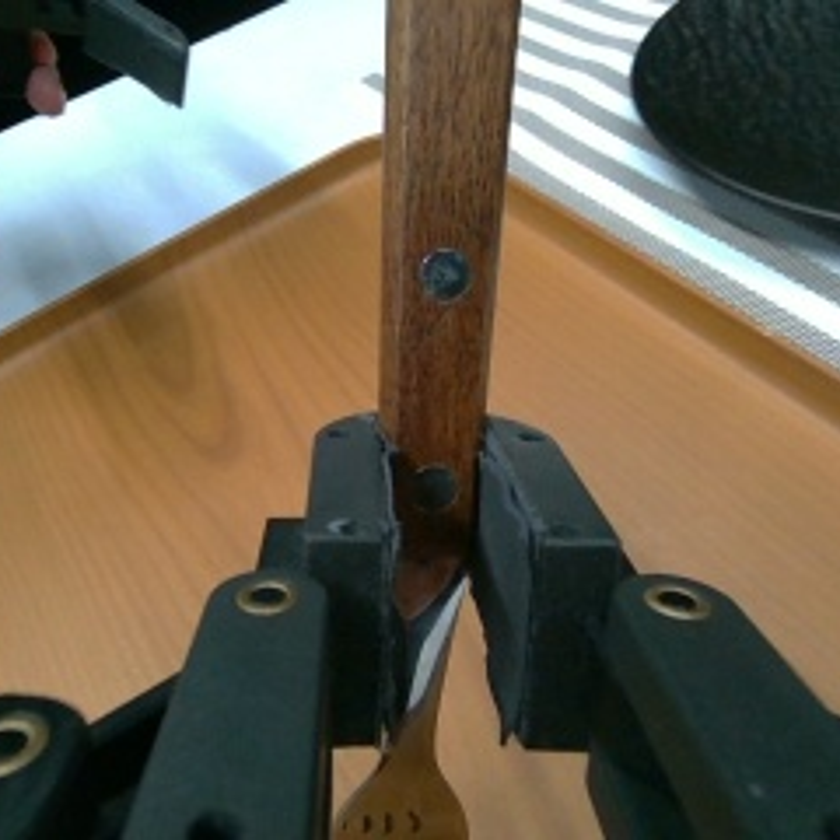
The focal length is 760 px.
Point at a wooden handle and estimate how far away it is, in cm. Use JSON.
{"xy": [453, 36], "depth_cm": 7.4}
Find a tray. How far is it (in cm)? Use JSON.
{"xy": [61, 481], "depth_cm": 25.3}
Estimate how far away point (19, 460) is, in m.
0.26
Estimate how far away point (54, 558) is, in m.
0.23
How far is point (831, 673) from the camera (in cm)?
16.2
